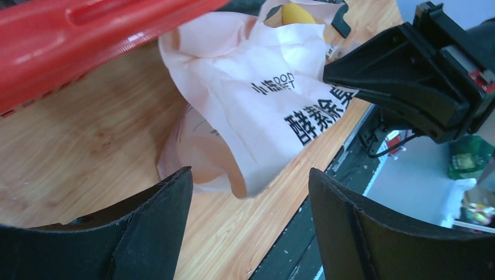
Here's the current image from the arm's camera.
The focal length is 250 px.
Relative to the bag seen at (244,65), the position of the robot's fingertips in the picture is lower.
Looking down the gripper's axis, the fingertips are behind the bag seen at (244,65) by 70 millimeters.
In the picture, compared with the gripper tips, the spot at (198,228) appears lower.
